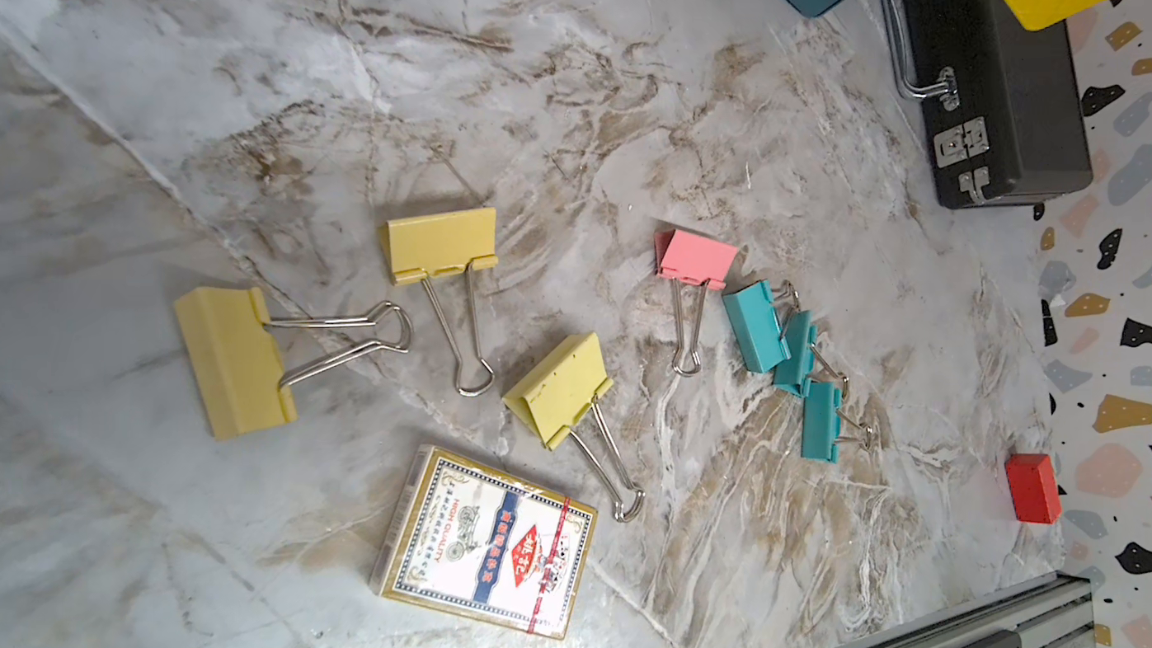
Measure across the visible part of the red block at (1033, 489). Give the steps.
Actual size ≈ 6.8 cm
Edge pixels: (1026, 454), (1041, 524)
Size in pixels = √((1041 - 1026)² + (524 - 454)²) = 72 px
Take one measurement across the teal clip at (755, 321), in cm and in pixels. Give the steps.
Actual size ≈ 5.0 cm
Edge pixels: (745, 288), (771, 368)
Size in pixels = √((771 - 745)² + (368 - 288)²) = 84 px
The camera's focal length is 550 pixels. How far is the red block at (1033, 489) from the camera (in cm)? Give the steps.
Depth = focal length × actual size / size in pixels = 550 × 6.8 / 72 = 51.9 cm
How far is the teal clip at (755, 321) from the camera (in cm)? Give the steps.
Depth = focal length × actual size / size in pixels = 550 × 5.0 / 84 = 32.7 cm
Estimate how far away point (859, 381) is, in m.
0.43
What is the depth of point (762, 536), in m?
0.36
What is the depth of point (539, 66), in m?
0.29
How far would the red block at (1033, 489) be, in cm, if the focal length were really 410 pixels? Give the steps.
Depth = focal length × actual size / size in pixels = 410 × 6.8 / 72 = 38.7 cm
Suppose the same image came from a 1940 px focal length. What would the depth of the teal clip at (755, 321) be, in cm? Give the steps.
Depth = focal length × actual size / size in pixels = 1940 × 5.0 / 84 = 115.5 cm
